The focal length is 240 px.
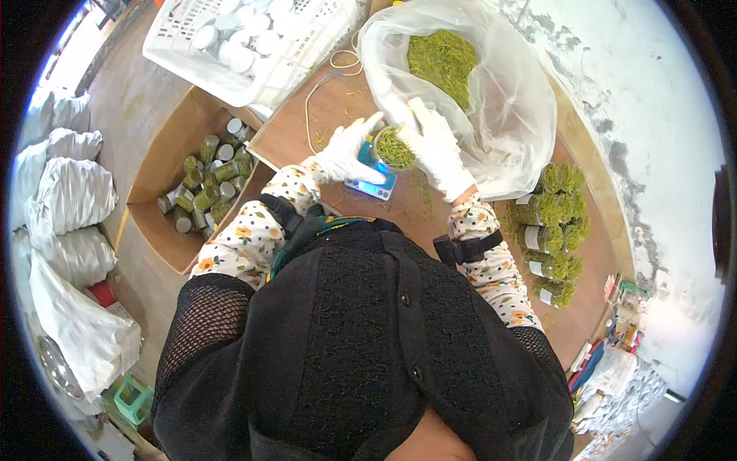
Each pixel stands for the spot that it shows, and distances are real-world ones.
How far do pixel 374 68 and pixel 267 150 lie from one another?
0.298 meters

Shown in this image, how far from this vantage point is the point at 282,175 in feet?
1.129

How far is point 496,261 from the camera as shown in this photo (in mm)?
319

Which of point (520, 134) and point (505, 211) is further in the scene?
point (505, 211)

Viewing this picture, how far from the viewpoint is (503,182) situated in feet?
1.535

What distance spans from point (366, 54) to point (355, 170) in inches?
11.67

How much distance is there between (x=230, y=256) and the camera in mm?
251

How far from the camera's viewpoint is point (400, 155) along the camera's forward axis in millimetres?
387

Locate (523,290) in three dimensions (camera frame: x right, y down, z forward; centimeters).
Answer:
(23.7, 10.1, 30.4)

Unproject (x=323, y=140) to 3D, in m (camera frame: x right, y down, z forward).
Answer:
(-0.108, -0.192, 0.498)

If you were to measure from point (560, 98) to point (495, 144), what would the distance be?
411mm

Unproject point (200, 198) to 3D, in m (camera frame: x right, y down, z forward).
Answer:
(-0.765, -0.124, 0.852)

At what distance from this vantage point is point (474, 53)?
498 mm

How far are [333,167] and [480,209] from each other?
24.1 cm

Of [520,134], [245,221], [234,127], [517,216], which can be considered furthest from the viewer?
[234,127]

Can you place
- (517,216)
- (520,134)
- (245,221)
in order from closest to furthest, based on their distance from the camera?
(245,221)
(520,134)
(517,216)

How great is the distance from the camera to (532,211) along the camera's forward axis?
50.8 cm

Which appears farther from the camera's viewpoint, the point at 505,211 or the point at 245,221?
the point at 505,211

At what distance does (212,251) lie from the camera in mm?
236

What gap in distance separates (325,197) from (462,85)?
470 millimetres

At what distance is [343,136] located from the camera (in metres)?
0.417

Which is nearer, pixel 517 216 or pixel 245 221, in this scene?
pixel 245 221

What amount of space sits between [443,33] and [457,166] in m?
0.439
